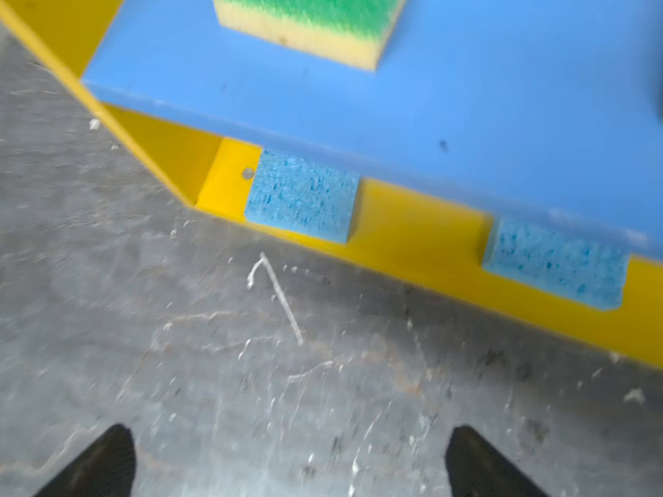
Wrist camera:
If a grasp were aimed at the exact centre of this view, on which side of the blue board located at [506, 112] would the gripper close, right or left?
Left.
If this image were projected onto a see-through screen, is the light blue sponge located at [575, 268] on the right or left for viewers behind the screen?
Left.
